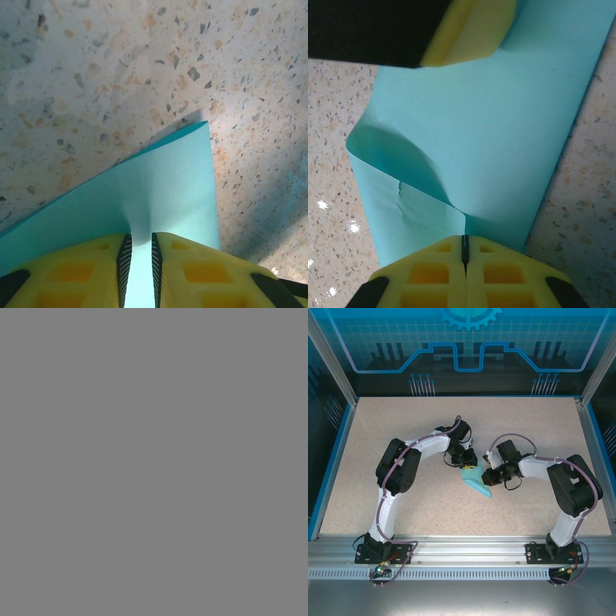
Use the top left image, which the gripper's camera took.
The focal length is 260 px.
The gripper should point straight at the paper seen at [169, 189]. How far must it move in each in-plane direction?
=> The offset is 1.1cm right and 1.8cm up.
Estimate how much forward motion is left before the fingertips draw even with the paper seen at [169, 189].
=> Close to 0.8cm.
